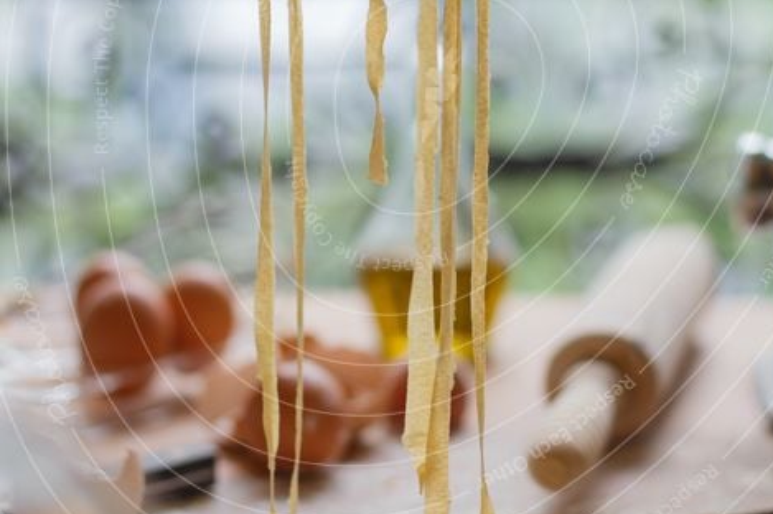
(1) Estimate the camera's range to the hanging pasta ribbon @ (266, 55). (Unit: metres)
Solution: Roughly 0.864 m
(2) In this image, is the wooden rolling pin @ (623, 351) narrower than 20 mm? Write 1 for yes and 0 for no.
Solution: 0
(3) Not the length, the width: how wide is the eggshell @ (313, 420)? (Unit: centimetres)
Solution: Roughly 4.8 cm
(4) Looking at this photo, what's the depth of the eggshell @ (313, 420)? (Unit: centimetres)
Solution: Roughly 98.7 cm
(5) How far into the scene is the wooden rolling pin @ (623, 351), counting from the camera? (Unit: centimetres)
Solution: Roughly 101.9 cm
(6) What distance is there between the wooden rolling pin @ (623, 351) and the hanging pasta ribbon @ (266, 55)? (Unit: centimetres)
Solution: Roughly 25.0 cm
